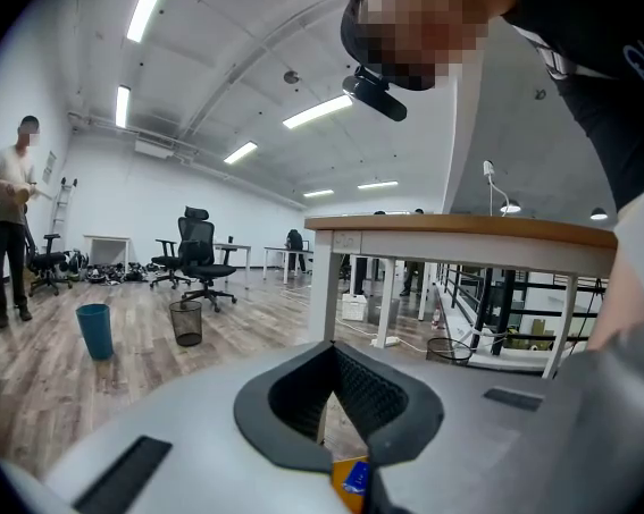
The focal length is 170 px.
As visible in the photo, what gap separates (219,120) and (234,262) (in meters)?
3.917

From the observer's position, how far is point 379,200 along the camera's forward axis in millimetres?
5678

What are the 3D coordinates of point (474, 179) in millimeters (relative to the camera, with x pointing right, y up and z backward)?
(4417, 2294, -3701)

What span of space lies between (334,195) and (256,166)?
305.9 cm

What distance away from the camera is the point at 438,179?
15.219 ft

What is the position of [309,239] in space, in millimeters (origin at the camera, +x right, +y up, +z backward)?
(-478, 649, -6467)

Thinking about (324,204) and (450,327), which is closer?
(450,327)

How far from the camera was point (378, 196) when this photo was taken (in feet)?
18.677

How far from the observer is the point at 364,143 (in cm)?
388.0

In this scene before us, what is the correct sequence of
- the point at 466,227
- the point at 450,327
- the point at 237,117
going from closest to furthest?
1. the point at 466,227
2. the point at 450,327
3. the point at 237,117

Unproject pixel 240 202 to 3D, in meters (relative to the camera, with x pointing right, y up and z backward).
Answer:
(-2.635, 1.752, -5.122)

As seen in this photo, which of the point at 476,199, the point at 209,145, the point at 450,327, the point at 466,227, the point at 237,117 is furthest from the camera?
the point at 476,199

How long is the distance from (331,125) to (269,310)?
13.085ft

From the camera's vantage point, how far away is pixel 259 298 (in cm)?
227.3

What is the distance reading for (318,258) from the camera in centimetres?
39.7

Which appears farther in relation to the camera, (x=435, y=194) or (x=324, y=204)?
(x=324, y=204)

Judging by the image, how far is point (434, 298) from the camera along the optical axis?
279.9cm

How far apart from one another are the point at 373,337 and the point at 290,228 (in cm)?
603.1

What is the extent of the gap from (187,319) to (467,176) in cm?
633.0

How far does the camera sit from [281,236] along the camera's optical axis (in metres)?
6.478

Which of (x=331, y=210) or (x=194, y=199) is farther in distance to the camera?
(x=331, y=210)

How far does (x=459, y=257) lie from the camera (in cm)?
23.6

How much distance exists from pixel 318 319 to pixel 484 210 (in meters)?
8.406
